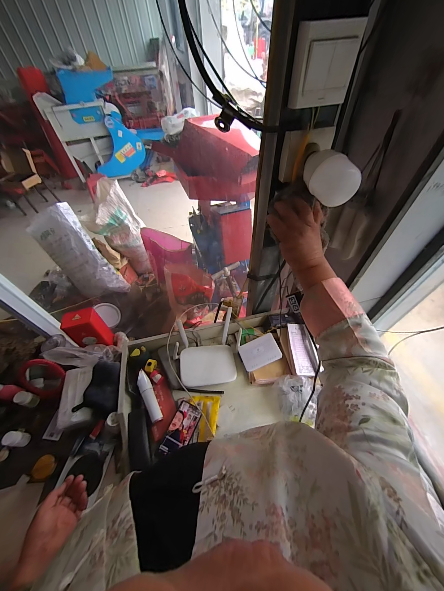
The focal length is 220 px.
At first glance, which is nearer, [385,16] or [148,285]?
[385,16]

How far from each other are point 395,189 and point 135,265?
1.773 metres

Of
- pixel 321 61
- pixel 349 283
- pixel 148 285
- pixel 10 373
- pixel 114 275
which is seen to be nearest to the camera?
pixel 321 61

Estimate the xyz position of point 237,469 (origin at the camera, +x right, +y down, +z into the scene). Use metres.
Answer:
(0.018, 0.202, 0.249)

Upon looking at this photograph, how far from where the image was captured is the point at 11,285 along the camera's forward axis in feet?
2.074

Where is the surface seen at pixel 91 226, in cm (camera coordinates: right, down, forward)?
(-93.1, -49.1, 153.5)

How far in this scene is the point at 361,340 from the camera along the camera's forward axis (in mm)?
339

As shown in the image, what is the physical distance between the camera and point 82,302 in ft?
4.977

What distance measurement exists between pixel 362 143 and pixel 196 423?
83.8 centimetres

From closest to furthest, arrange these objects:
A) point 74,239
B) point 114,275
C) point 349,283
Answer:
point 349,283, point 74,239, point 114,275

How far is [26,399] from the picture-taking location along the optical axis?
2.297ft

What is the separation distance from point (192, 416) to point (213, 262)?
862 millimetres

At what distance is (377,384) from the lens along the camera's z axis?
29.5cm

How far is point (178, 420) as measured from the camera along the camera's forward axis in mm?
643

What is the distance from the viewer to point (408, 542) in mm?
145

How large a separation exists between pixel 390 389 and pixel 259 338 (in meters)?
0.463

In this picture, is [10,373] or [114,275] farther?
[114,275]

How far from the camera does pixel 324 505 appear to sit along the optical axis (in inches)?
7.16

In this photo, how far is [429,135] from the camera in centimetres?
35.8

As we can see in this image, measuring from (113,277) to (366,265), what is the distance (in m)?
1.526

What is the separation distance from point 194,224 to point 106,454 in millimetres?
1143

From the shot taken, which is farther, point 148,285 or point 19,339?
point 148,285

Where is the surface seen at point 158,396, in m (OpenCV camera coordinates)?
(-0.206, 0.328, 0.699)
